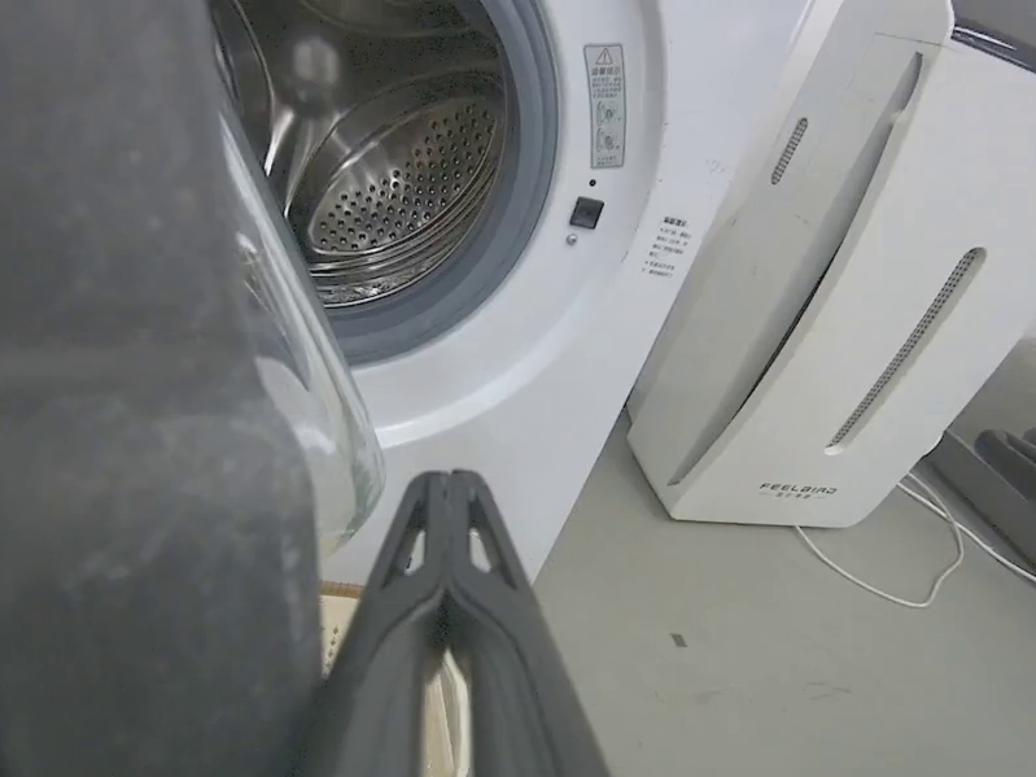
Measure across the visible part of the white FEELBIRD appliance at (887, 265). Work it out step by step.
True size ≈ 39.5 cm
Endpoints: (748, 190), (1020, 336)
Size in the image = √((1020 − 748)² + (336 − 190)²) = 309 px
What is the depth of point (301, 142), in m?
0.748
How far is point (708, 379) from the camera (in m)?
0.913
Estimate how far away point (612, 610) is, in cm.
82.2
